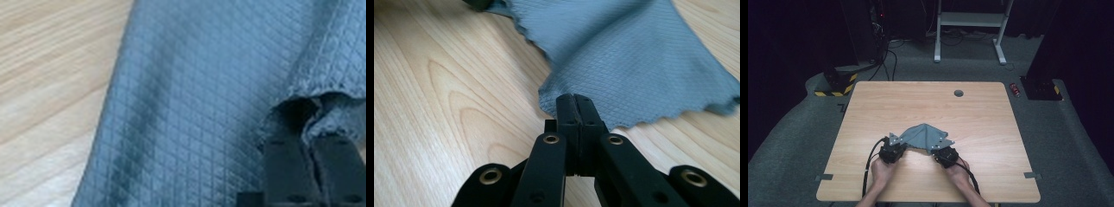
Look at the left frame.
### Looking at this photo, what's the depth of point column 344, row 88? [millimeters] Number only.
91

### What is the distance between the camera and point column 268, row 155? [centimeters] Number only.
8.9

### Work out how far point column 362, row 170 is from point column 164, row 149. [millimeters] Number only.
43

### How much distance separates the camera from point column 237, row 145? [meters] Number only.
0.100

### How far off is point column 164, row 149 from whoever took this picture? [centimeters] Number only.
10.1

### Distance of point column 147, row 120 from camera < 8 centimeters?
No.

